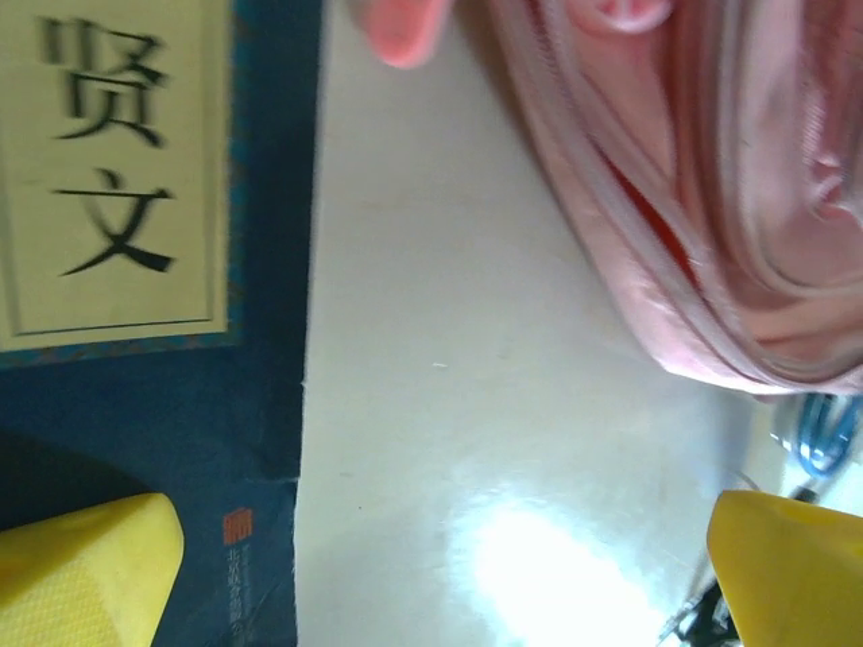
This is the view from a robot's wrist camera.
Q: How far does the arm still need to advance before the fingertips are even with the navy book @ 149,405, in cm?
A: 0.9
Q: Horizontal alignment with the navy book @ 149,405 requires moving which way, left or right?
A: left
